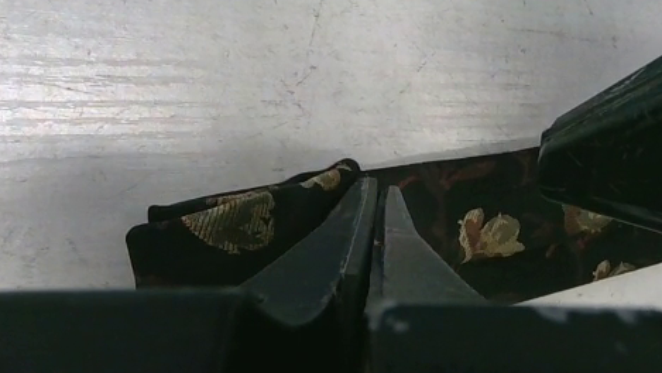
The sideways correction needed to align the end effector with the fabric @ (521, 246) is 1.8in right.
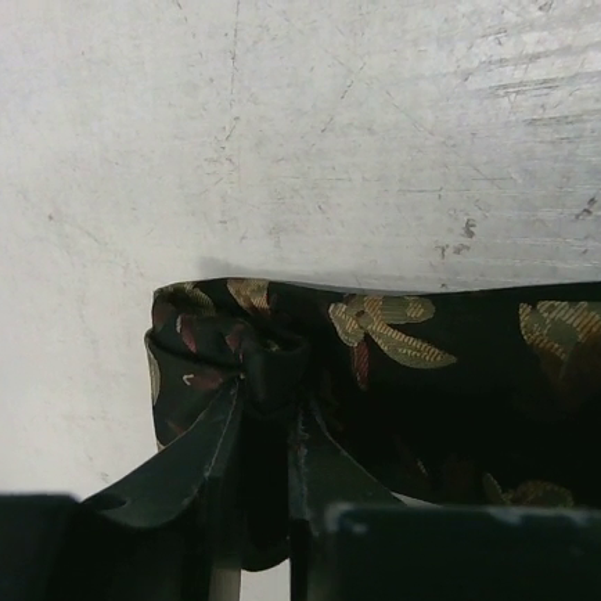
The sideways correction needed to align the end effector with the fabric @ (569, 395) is 2.3in right.
